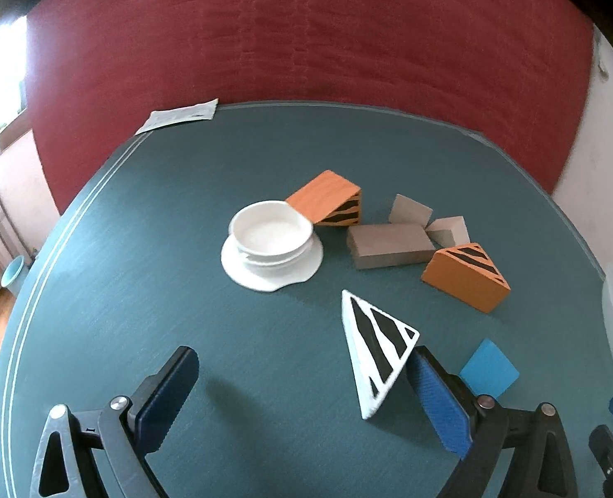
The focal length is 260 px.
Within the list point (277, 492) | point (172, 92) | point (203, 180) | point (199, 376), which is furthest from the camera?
point (172, 92)

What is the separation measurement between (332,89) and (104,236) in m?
0.43

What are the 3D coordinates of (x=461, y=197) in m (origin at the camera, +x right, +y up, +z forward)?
(0.166, 0.059, 0.235)

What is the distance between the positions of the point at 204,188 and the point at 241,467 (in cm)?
21.4

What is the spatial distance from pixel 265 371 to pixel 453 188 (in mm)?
261

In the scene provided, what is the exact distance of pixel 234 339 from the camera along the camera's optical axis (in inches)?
4.66

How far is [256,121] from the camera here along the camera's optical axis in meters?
0.35

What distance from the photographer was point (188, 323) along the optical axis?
0.401 feet

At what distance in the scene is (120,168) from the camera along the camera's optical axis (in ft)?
0.86

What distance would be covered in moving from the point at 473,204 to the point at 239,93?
412 mm

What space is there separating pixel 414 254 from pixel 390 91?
1.355 ft

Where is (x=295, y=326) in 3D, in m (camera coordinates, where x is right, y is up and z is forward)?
(-0.005, -0.039, 0.126)

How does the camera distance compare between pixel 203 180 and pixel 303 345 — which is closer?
pixel 303 345

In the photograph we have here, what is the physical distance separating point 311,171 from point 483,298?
18.6 centimetres

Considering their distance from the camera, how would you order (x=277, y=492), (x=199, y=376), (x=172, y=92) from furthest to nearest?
1. (x=172, y=92)
2. (x=199, y=376)
3. (x=277, y=492)

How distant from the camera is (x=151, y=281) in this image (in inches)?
5.51

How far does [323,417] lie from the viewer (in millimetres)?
94

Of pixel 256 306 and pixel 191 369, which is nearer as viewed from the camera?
pixel 191 369

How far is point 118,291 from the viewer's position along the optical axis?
0.13 meters

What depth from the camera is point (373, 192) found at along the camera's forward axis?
222 mm

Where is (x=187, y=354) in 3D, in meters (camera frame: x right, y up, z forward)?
(-0.049, -0.042, 0.090)

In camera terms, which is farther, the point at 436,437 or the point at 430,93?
the point at 430,93

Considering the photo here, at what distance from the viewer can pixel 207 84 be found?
36.5 cm
